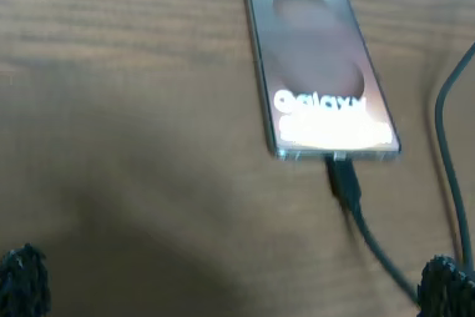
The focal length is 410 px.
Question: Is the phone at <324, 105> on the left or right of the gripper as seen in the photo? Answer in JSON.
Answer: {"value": "right"}

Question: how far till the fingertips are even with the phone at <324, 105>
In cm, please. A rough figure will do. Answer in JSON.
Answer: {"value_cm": 15}

